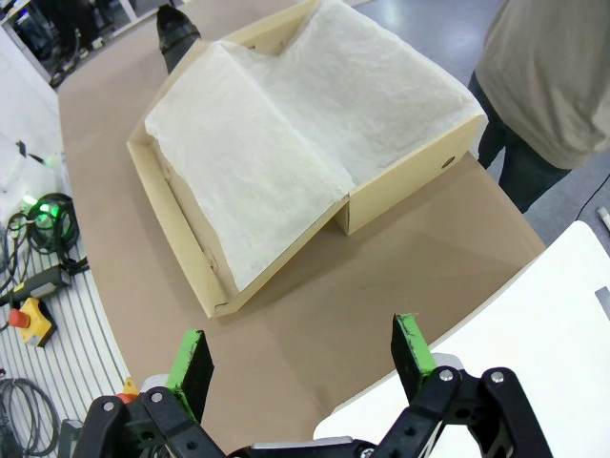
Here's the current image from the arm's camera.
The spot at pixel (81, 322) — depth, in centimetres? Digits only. 59.1
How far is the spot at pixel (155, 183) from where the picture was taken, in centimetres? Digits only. 47.7
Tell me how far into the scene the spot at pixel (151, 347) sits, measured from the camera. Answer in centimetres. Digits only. 42.7
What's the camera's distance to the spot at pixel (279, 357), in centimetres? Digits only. 40.7
